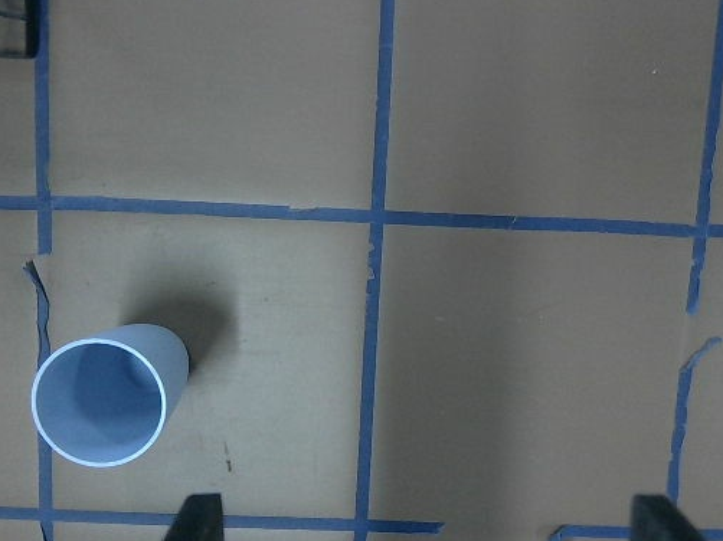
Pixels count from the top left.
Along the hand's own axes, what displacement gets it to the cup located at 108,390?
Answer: left 199 mm; down 61 mm; forward 304 mm
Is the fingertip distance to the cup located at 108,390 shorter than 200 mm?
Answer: no
